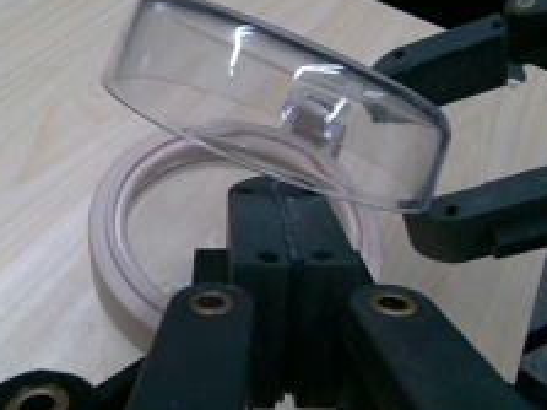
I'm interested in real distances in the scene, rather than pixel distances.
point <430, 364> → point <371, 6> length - 41.0 cm.
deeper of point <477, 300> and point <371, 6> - Point <371, 6>.
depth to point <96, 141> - 28.0 cm.
